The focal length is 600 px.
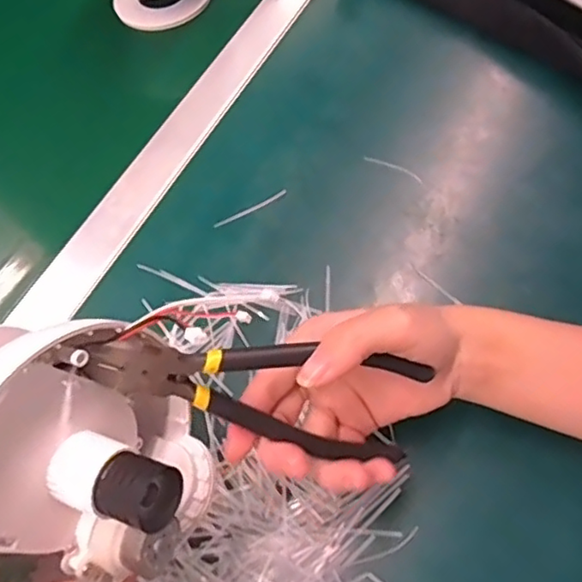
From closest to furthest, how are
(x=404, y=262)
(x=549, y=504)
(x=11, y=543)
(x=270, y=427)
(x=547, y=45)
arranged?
(x=11, y=543) → (x=270, y=427) → (x=549, y=504) → (x=404, y=262) → (x=547, y=45)

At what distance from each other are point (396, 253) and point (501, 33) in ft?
0.714

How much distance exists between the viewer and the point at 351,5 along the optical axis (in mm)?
515

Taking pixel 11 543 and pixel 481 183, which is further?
pixel 481 183

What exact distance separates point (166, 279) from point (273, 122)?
146 mm

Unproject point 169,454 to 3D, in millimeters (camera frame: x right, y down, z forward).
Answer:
(-56, 74, 296)

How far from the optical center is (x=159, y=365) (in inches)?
10.20

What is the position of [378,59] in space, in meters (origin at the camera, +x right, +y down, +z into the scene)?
(0.073, -0.193, 0.479)

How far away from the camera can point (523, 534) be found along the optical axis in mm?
324

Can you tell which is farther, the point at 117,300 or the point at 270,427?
the point at 117,300

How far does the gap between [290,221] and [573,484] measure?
23.1 cm

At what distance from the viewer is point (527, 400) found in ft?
1.002

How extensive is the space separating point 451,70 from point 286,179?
0.165 metres

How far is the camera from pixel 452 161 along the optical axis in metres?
0.428

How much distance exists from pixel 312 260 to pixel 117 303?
131 mm

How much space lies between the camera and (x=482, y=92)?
450 millimetres

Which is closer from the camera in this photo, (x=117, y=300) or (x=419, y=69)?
(x=117, y=300)

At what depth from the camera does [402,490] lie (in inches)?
13.24

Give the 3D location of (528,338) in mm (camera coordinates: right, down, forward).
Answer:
(119, 22, 301)

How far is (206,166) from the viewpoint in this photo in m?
0.445

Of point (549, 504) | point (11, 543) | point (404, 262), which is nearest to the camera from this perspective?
point (11, 543)

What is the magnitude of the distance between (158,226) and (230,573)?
0.223 meters

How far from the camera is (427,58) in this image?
0.472m
